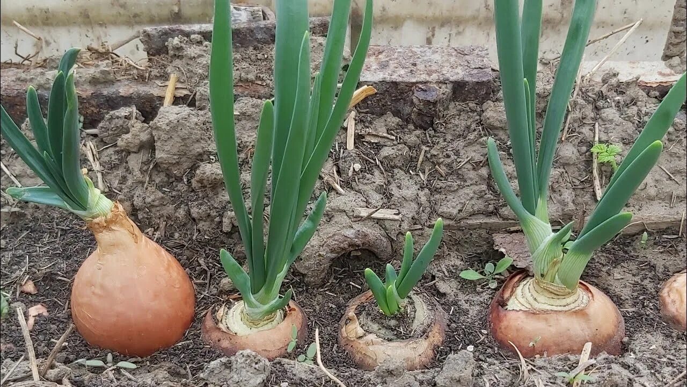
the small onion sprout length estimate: 6.3 centimetres
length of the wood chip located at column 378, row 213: 3.3 centimetres
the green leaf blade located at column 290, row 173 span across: 1.3 centimetres
